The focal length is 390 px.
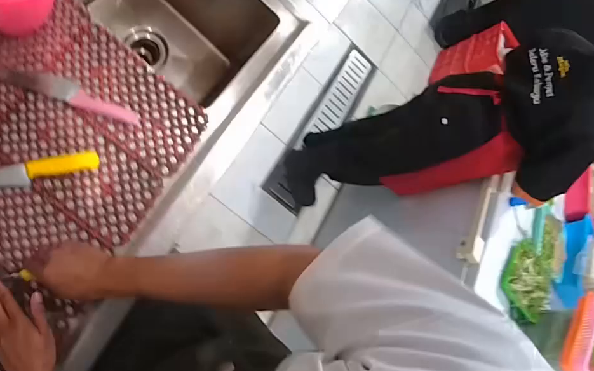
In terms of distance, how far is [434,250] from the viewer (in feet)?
3.727

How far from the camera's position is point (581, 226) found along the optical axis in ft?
3.860

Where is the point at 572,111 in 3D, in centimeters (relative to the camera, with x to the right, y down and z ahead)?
(65.1, -15.5, 74.3)

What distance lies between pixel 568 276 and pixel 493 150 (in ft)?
2.110

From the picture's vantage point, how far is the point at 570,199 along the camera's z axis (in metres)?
1.311

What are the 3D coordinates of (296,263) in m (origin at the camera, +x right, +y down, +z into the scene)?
(0.000, 0.082, 0.408)

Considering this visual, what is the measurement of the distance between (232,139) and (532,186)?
0.750 m

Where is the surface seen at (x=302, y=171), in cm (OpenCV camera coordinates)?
(2.5, -6.0, 171.2)

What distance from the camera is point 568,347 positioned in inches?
31.76

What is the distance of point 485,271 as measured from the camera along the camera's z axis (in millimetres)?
939

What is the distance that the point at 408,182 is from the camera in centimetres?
126.6

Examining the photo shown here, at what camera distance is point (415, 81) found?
7.485ft

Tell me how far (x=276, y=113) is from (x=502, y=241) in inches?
41.38

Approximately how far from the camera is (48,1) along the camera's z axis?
0.459 metres

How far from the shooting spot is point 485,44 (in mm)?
2044

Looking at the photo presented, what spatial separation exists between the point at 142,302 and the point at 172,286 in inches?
7.12

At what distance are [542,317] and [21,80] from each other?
1356 millimetres

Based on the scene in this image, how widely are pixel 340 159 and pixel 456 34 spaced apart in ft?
5.216

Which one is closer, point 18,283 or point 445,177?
point 18,283
